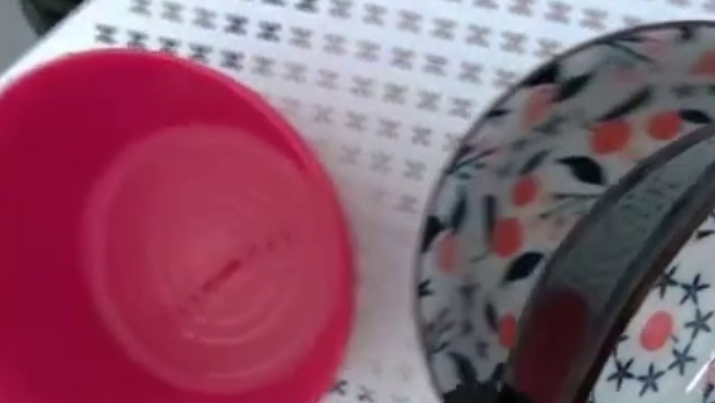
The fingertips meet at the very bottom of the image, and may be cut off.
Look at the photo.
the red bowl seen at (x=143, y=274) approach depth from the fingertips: 9.8 centimetres
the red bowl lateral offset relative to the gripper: Left by 11.5 centimetres
